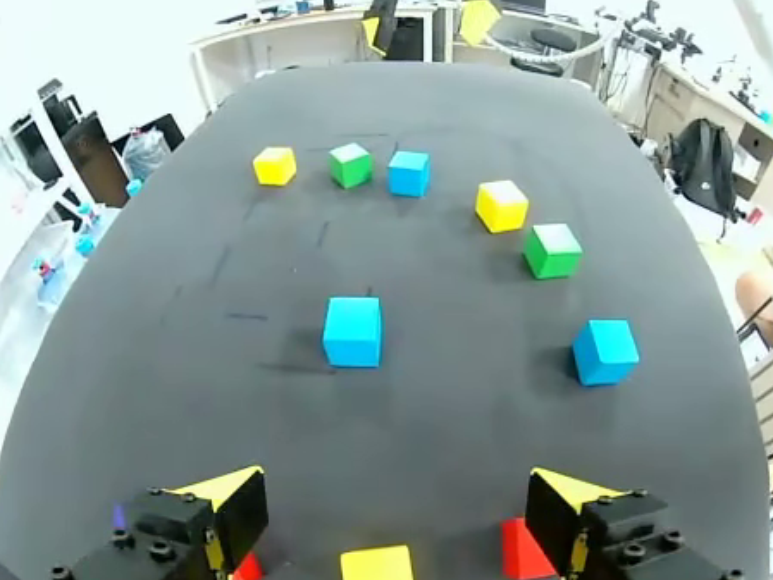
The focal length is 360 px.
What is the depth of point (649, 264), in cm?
26.3
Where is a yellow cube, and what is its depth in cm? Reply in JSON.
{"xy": [376, 575], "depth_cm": 13.4}
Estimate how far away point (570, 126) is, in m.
0.40
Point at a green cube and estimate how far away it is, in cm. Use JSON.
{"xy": [553, 252], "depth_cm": 22.9}
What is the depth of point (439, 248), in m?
0.27
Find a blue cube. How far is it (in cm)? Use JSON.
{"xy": [353, 317], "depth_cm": 20.4}
